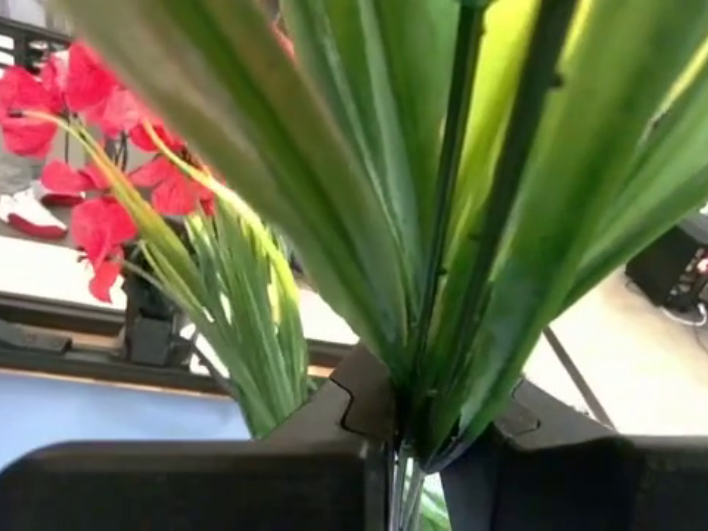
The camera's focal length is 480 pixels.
How far is the surface at x=508, y=285 from me, looking through this camera?
[A] 6.6cm [B] 4.2cm

A

When you look at this picture and think about how far things are from the camera, which would you say is nearer, the surface at x=27, y=99 or the surface at x=502, y=183?
[A] the surface at x=27, y=99 [B] the surface at x=502, y=183

B

What is the Euclidean distance between the surface at x=550, y=235 and the surface at x=502, y=183?

0.9cm.

What is the depth value of the surface at x=366, y=254?
[A] 7.0cm [B] 32.7cm [C] 70.8cm [D] 15.1cm

A

